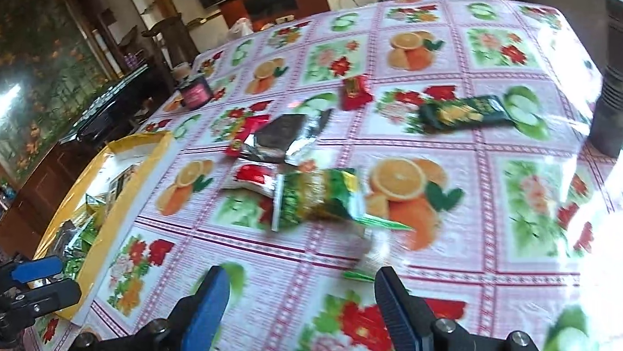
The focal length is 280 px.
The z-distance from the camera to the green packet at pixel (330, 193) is 19.4 centimetres.
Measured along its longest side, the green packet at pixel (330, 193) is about 6.6 centimetres.
